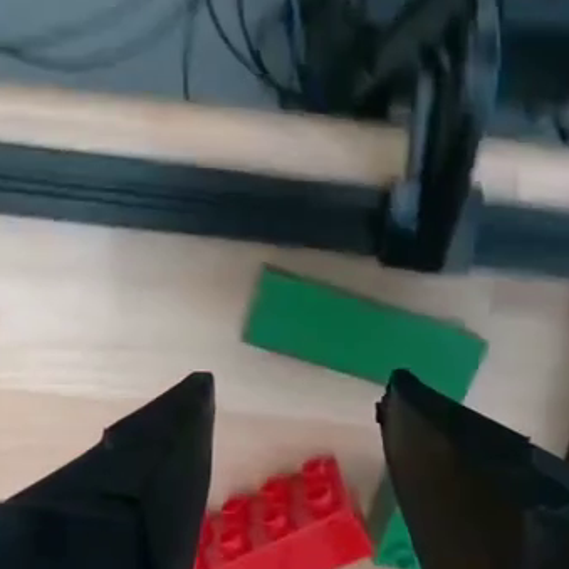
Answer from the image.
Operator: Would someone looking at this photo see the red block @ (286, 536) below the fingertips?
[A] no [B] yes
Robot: B
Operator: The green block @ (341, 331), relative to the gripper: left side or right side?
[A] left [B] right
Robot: B
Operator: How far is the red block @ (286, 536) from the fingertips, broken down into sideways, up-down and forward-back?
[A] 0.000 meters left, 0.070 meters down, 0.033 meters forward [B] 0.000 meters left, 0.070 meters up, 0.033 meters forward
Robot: A
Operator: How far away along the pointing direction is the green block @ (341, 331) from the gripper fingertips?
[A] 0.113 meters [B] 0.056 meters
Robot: B
